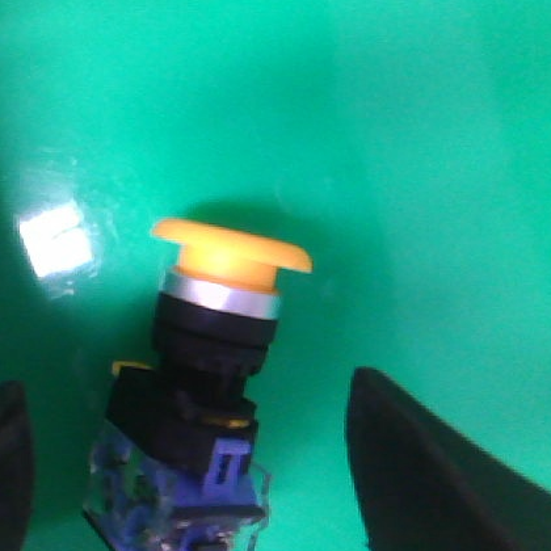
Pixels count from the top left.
Prompt: how far left or right do the fingers have to go to be in line with the button near 219,306
Measure in millimeters.
Response: 4 right

Prompt: Robot self-check: advance 9 mm in gripper direction; still short of the button near 219,306?
Response: Yes.

